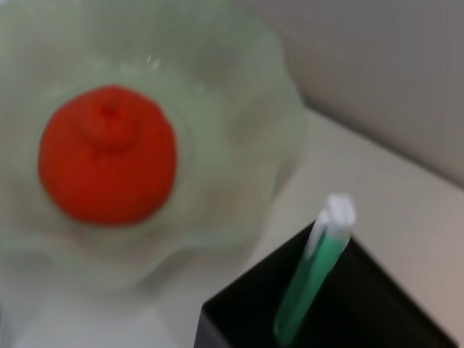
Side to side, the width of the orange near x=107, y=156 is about 7.9 cm.
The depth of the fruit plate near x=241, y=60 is 40.1 cm.
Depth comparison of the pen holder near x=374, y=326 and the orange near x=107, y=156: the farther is the orange.
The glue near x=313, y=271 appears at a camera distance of 26.7 cm.
